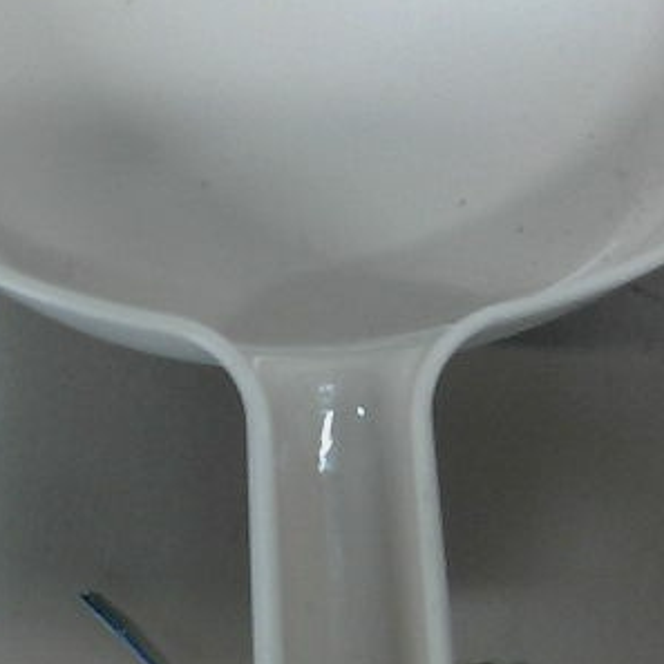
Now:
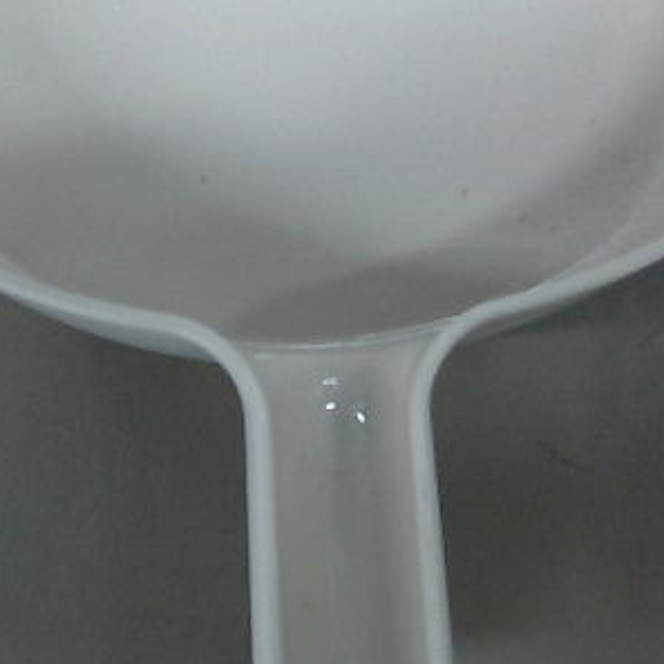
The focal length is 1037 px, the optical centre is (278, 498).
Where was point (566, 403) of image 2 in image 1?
hidden
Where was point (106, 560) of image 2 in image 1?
hidden
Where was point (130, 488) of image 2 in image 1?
hidden
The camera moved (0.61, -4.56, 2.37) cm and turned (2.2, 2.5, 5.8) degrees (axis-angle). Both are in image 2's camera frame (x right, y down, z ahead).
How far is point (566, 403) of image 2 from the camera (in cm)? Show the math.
Match in image 1: hidden, so can't triangulate
Estimated depth ≈ 26.4 cm
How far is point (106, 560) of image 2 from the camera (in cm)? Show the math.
Match in image 1: hidden, so can't triangulate
Estimated depth ≈ 27.8 cm
